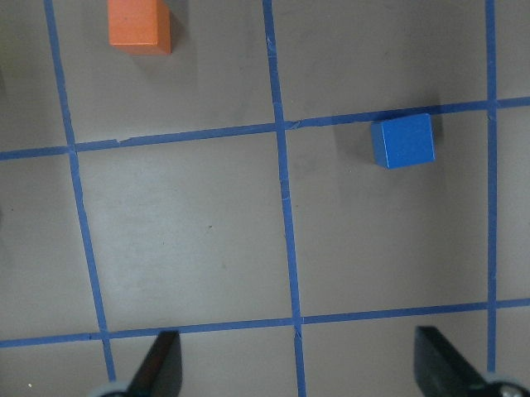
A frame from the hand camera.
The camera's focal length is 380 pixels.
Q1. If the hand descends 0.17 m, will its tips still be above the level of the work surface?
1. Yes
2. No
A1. 1

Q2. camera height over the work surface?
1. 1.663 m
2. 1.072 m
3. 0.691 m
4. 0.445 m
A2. 4

